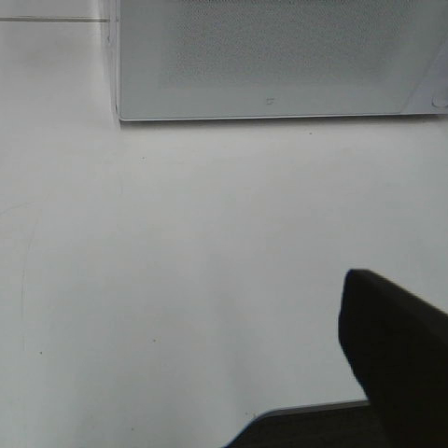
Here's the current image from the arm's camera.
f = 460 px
### Does the end effector need a leftward or rightward shift to align with the white boxy microwave oven at x=193, y=60?
Right.

### What's the distance from my viewpoint to the white boxy microwave oven at x=193, y=60? Round it.
0.47m.

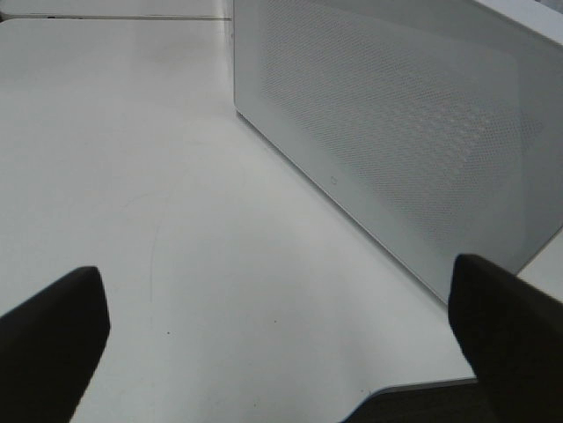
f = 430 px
### Does the end effector need a leftward or rightward shift to align with the white boxy microwave oven at x=417, y=109?
Right.

### What's the distance from my viewpoint to the white boxy microwave oven at x=417, y=109? Round it.
0.31m.

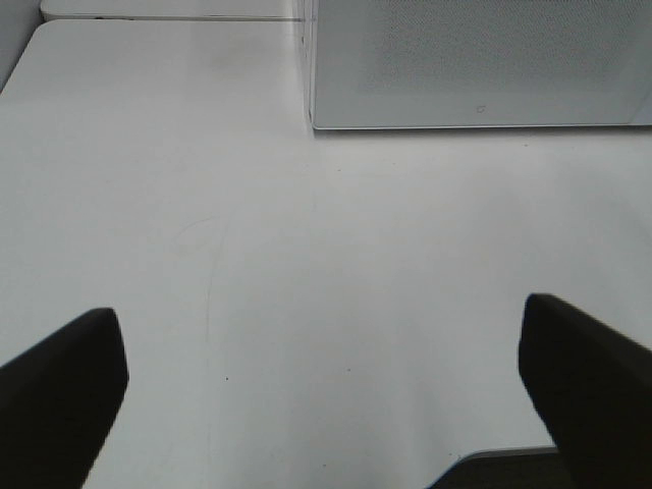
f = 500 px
### Does the end effector need a leftward or rightward shift to align with the white boxy microwave oven at x=390, y=63?
Right.

### What's the distance from my viewpoint to the white boxy microwave oven at x=390, y=63? Round it.
0.47m.

